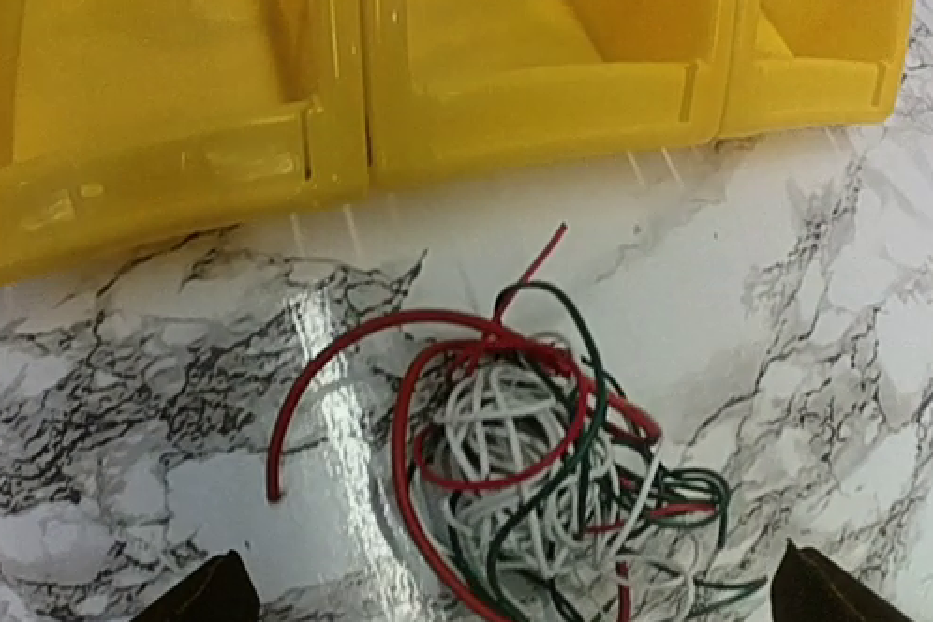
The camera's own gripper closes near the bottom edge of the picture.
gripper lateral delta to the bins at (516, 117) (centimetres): right by 0.1
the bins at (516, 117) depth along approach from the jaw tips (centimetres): 11.2
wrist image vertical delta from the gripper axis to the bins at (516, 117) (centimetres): up by 5.4
